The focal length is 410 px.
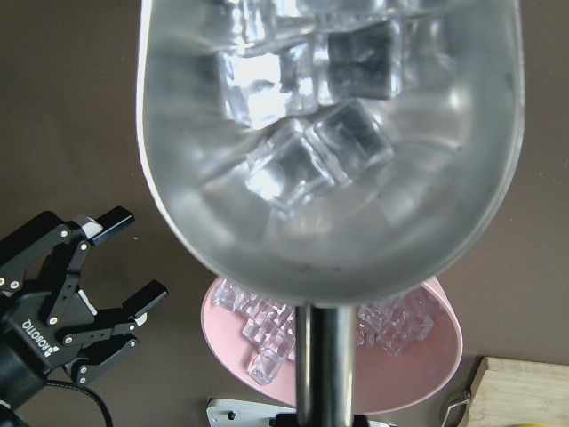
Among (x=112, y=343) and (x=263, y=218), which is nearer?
(x=263, y=218)

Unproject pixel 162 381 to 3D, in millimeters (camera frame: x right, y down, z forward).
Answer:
(-175, 240, 584)

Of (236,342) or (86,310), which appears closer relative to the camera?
(86,310)

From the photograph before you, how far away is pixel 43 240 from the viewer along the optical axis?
271mm

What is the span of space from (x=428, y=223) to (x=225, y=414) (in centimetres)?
53.6

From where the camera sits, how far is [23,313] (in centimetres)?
28.2

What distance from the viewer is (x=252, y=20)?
136mm

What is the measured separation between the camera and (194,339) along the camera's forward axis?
0.509m

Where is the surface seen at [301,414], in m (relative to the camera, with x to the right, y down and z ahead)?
(0.004, 0.051, 0.104)

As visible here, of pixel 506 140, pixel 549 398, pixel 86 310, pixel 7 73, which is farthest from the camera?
pixel 549 398

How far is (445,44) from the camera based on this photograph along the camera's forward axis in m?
0.141

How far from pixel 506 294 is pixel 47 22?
17.57 inches

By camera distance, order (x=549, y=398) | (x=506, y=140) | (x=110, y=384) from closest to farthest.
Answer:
(x=506, y=140) < (x=549, y=398) < (x=110, y=384)

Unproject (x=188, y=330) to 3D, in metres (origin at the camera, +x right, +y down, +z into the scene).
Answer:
(-0.119, 0.144, 0.501)

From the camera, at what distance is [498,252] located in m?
0.355

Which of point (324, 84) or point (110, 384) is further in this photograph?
point (110, 384)

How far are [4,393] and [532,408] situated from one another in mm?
501

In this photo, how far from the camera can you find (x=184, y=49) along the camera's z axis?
0.422 feet

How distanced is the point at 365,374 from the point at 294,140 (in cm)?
30.6

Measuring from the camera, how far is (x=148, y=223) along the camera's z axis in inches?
16.09

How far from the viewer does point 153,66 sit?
0.124 m

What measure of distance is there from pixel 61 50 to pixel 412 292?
33.5 centimetres

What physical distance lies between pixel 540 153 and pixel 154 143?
0.285 m
